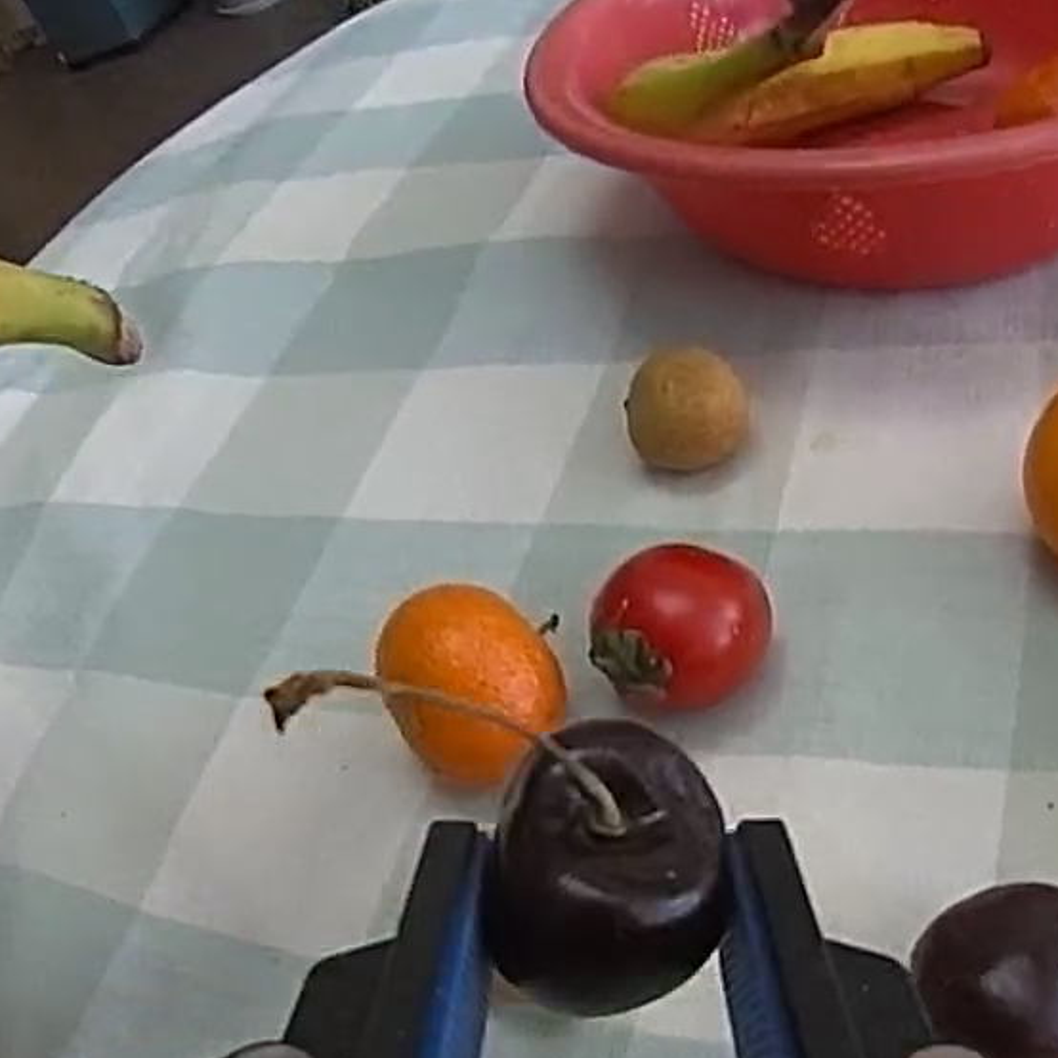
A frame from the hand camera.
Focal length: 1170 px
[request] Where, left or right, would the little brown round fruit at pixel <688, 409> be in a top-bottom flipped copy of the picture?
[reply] Right
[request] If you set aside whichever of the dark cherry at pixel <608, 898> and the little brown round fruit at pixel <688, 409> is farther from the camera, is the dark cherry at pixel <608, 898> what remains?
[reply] Yes
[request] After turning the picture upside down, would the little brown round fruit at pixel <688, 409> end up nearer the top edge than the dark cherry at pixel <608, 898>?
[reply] No
